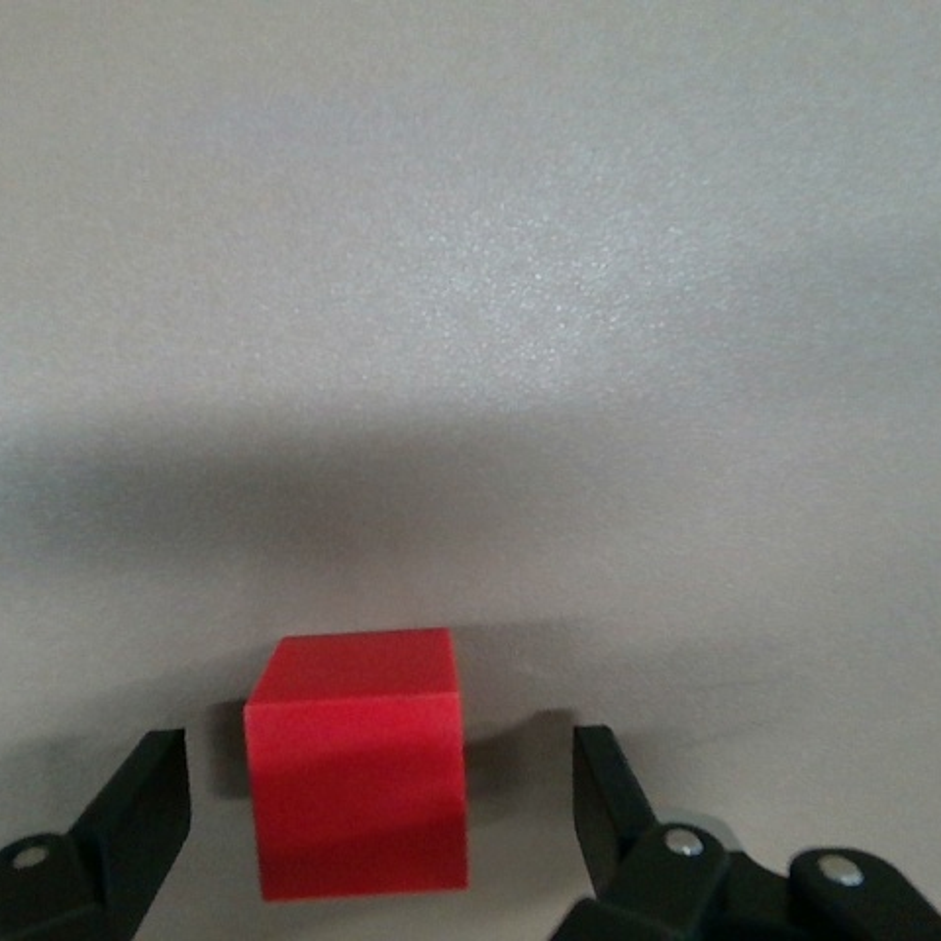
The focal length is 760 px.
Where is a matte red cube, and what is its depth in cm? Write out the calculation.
Position in the image: (359, 763)
Edge pixels: (346, 633), (363, 895)
Apparent span = sqrt((363 - 346)^2 + (895 - 633)^2) = 263 px
Physical span ≈ 4.5 cm
Depth = focal length * physical span / apparent span = 760 * 4.5 / 263 = 13.0 cm
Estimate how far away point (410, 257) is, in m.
0.145
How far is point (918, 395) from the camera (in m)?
0.150
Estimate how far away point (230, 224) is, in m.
0.143
